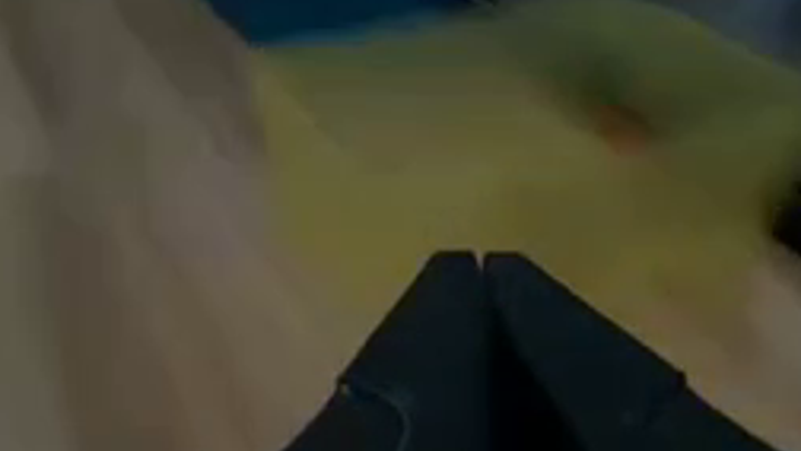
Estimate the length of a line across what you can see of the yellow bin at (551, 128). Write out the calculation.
Actual span ≈ 19.7 cm
Edges: (269, 145), (800, 158)
Span in the image = √((800 - 269)² + (158 - 145)²) = 531 px
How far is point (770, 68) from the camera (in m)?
0.391
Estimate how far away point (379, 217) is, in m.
0.334
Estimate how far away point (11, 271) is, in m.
0.379
